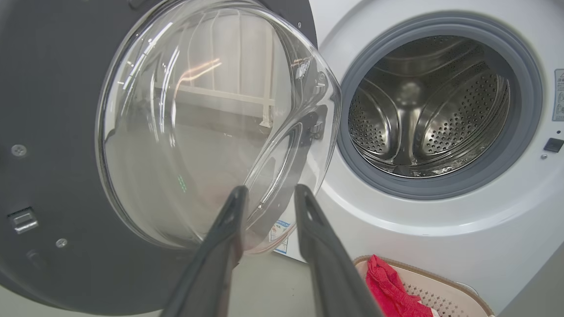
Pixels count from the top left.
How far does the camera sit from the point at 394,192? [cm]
about 52.6 cm
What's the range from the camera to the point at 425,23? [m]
about 0.399 m
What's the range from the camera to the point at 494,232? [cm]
about 45.6 cm
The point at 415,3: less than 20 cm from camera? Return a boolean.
false
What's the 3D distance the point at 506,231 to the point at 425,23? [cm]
about 40.7 cm
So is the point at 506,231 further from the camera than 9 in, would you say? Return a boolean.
true
